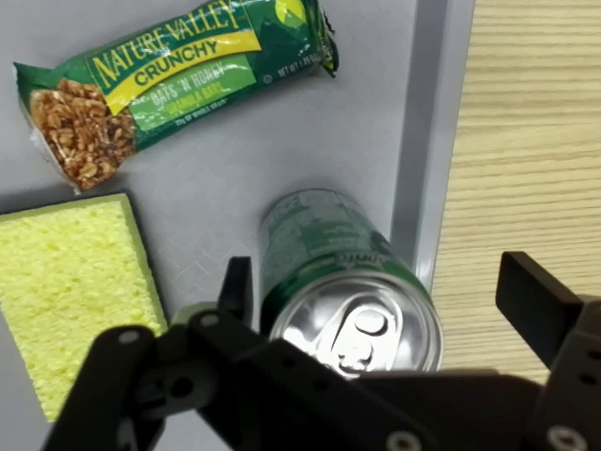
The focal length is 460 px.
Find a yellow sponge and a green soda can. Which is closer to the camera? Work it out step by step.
Yellow sponge: at (66, 288), depth ≈ 21.5 cm
Green soda can: at (333, 257), depth ≈ 14.0 cm
Depths: 14.0 < 21.5
Answer: green soda can
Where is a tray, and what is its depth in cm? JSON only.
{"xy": [349, 131], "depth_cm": 22.0}
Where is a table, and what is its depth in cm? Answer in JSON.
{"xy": [561, 157], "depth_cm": 23.5}
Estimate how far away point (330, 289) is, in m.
0.13
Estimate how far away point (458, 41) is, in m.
0.20
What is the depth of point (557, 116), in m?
0.23
